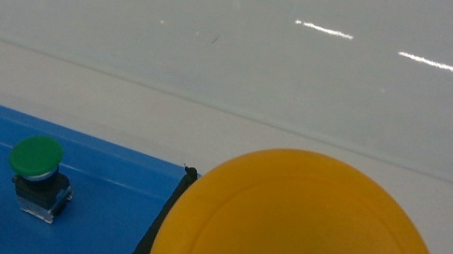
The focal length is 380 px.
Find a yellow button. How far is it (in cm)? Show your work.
Location: (294, 239)
Edges: (158, 233), (419, 233)
Span in the image = 419 - 158 = 261 px
Actual span ≈ 4.8 cm
Distance from the camera = focal length × actual span / span in the image = 380 × 4.8 / 261 = 7.0 cm
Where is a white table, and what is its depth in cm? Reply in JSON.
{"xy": [219, 124], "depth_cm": 46.3}
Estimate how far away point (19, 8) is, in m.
0.50
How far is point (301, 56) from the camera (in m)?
0.46
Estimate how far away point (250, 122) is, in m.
0.47
